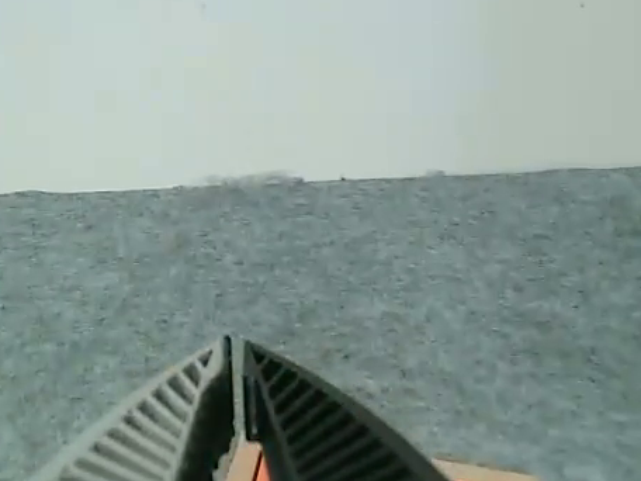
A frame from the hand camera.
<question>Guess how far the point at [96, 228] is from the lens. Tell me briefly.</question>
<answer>40.6 centimeters from the camera.</answer>
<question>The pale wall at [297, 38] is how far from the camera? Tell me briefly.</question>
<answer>Maybe 41.5 centimeters.</answer>
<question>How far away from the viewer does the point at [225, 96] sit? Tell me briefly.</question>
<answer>43.4 centimeters.</answer>
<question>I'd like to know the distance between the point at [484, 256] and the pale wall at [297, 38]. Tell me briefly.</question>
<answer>Roughly 18.3 centimeters.</answer>
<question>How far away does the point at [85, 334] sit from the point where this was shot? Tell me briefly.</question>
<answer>33.0 centimeters from the camera.</answer>
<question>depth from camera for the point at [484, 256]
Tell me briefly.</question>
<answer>38.5 centimeters.</answer>
